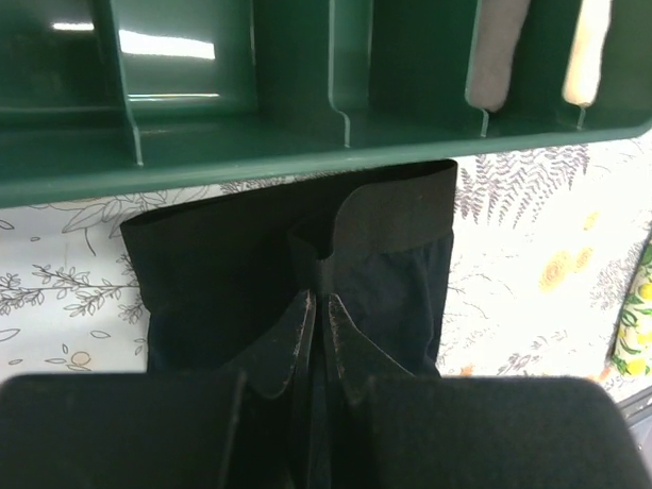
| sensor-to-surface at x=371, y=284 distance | 9.9 in |
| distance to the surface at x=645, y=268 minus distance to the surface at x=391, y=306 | 6.7 in |
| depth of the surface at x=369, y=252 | 9.6 in |
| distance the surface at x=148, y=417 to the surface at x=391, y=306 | 9.4 in |
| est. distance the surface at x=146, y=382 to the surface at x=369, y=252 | 8.4 in |
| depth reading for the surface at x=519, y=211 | 12.2 in |
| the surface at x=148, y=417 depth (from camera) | 1.2 in |
